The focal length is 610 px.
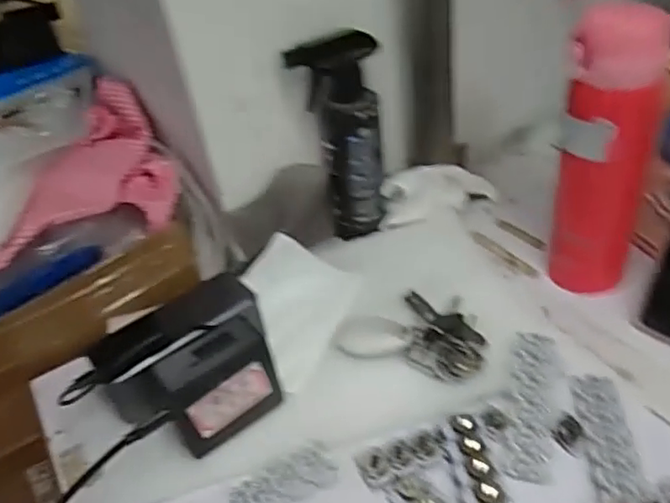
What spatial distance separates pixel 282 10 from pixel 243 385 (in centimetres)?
30.8

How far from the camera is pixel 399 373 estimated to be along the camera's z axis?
46.3cm

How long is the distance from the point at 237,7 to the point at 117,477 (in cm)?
36.7

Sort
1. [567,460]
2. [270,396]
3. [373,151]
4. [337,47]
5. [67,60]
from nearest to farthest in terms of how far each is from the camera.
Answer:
[567,460] → [270,396] → [337,47] → [373,151] → [67,60]

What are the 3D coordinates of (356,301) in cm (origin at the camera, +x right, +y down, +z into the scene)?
(1.9, 4.4, 53.1)

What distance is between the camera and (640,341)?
0.468 metres

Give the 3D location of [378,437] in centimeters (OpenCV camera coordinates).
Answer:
(3.1, 13.1, 42.5)

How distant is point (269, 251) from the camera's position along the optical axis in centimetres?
56.1

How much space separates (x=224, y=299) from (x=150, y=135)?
25.7 centimetres

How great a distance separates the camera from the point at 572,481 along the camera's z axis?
39.0 centimetres

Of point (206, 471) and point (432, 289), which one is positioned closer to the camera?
point (206, 471)

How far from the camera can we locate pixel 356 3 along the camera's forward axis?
1.773 feet

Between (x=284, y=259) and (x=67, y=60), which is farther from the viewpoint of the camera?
(x=67, y=60)

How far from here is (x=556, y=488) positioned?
15.30 inches

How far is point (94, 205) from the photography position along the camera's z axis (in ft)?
1.878

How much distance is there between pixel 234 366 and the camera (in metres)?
0.413

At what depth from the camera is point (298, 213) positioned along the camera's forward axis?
1.880ft

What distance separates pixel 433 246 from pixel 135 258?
11.00 inches

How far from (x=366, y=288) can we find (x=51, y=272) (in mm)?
277

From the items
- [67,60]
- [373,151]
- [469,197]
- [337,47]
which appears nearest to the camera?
[337,47]

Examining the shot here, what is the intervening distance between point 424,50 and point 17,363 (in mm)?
448

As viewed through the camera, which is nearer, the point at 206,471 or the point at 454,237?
the point at 206,471

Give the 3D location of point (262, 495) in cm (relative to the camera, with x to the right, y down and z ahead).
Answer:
(-4.8, 16.3, 40.4)
